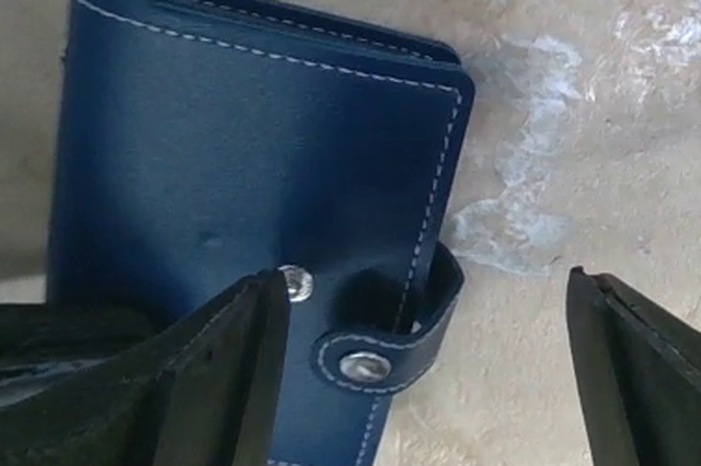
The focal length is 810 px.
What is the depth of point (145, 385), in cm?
8.9
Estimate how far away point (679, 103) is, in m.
0.172
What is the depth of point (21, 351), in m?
0.139
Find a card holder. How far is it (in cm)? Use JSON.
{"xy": [264, 119], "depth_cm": 14.6}
